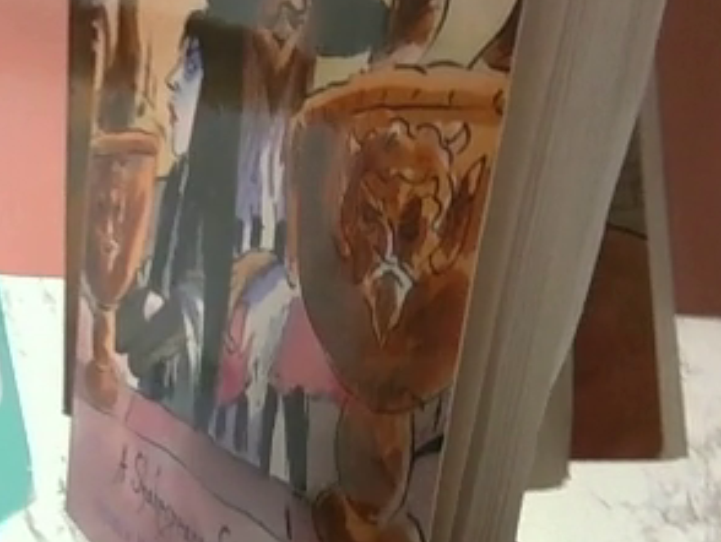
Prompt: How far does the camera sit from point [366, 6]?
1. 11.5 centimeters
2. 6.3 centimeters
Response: 1

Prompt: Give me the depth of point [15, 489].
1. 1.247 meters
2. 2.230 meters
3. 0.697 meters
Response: 3

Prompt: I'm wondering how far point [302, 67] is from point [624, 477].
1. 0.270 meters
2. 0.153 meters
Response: 1

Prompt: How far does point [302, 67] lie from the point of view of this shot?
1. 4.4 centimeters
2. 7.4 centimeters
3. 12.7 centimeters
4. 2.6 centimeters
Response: 3

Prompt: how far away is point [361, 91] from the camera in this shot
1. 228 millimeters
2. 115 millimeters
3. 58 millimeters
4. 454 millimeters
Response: 2

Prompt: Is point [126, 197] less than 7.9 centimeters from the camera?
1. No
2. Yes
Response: 1

